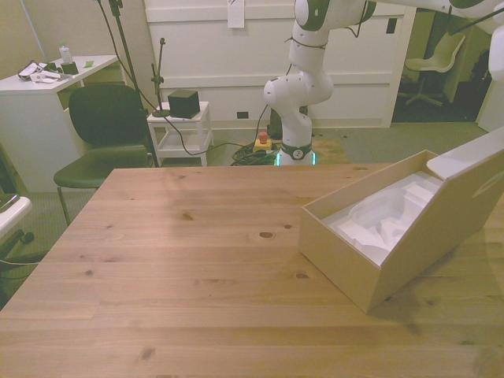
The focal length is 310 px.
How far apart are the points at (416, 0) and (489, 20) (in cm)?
18.5
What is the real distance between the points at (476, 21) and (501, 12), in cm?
11.6
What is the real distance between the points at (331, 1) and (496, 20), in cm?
42.4
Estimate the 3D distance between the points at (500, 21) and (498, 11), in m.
0.014
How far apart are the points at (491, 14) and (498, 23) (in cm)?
9.2
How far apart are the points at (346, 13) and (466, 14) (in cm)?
34.4
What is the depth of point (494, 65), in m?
0.381
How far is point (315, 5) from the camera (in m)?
0.729
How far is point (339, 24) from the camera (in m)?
0.793
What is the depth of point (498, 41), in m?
0.382
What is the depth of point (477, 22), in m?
0.493
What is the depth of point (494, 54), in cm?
38.4
